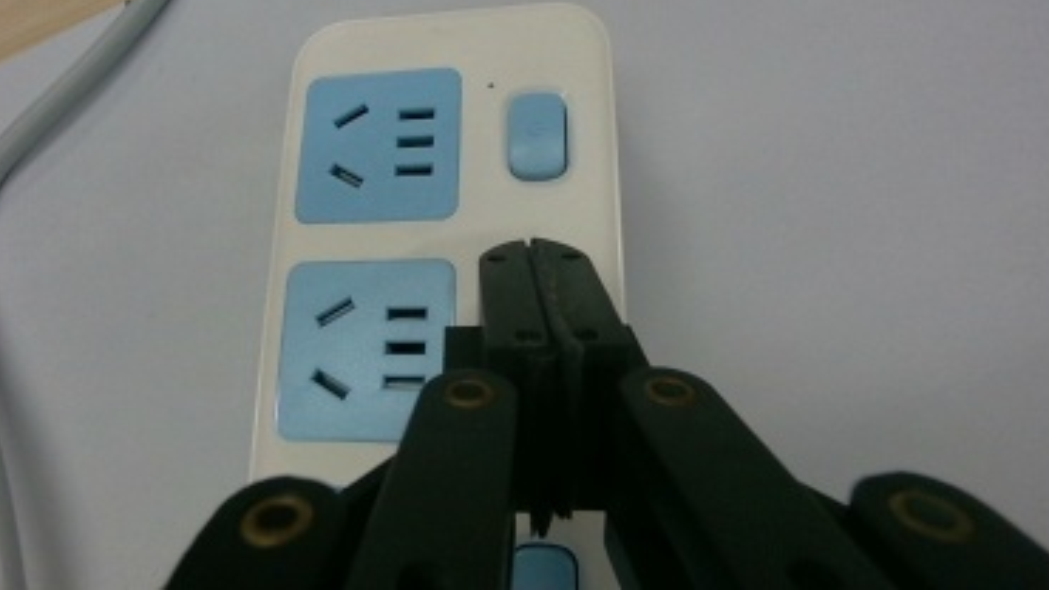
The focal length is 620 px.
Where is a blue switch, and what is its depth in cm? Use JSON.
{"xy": [534, 109], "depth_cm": 12.3}
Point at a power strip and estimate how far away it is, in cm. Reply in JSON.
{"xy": [452, 143], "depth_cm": 12.5}
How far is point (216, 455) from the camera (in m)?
0.145
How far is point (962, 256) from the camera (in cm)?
13.4
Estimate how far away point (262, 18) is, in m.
0.180
